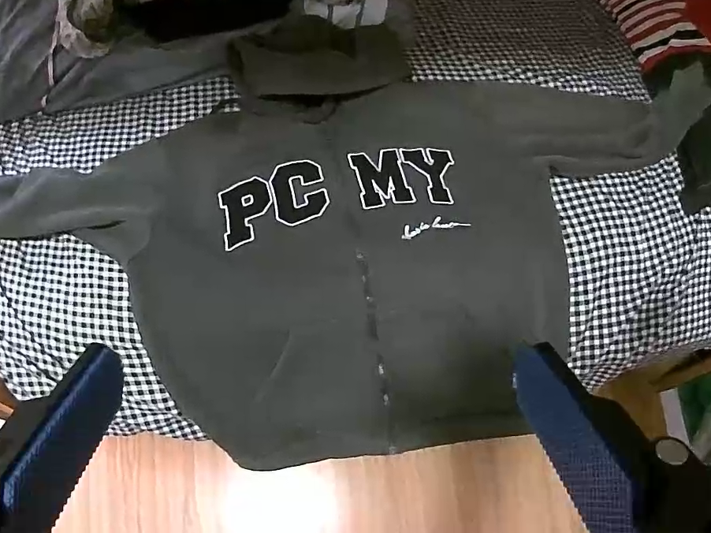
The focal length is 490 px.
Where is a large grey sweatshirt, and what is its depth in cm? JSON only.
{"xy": [339, 272], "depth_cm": 66.0}
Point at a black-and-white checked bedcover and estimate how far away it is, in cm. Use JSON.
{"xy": [659, 279], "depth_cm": 63.6}
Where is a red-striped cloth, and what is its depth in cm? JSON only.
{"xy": [664, 12], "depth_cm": 79.4}
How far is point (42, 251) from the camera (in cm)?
69.5
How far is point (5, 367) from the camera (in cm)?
61.7
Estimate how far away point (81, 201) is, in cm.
71.4
